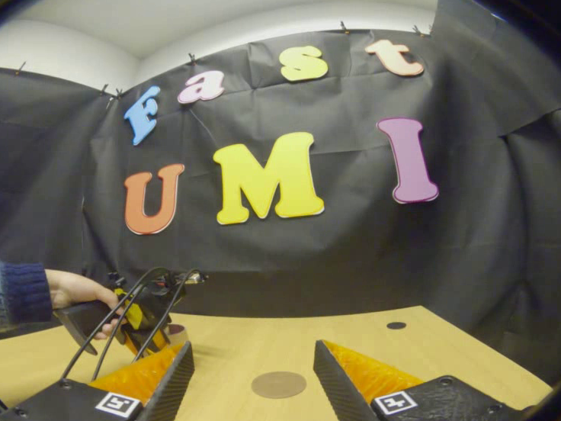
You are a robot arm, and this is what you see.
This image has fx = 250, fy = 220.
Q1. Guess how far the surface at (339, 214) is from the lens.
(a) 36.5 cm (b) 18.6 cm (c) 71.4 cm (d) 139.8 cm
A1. (c) 71.4 cm

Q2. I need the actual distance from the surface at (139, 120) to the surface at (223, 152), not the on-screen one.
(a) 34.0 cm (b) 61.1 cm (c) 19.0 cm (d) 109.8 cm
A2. (b) 61.1 cm

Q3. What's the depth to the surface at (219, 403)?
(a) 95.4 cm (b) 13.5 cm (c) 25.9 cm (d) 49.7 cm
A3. (c) 25.9 cm

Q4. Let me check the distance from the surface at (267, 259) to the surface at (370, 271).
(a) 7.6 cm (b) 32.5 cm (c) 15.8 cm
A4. (b) 32.5 cm

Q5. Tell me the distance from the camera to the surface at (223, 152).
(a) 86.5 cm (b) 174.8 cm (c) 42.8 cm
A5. (a) 86.5 cm

